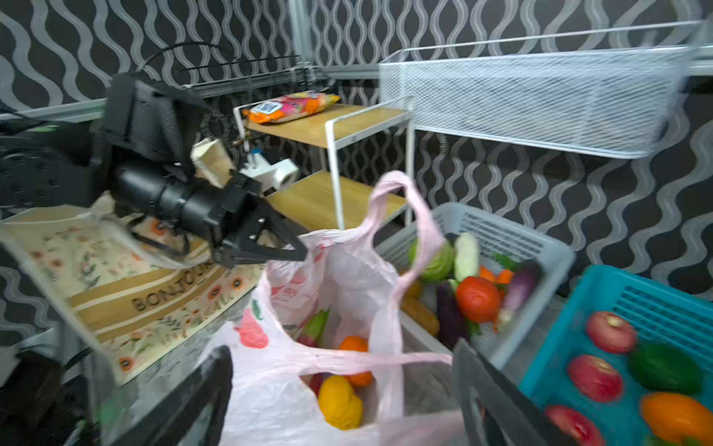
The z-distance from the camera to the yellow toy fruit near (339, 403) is 0.335 m.
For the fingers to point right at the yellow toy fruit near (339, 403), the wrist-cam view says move down.
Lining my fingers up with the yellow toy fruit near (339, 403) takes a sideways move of 0.003 m left.
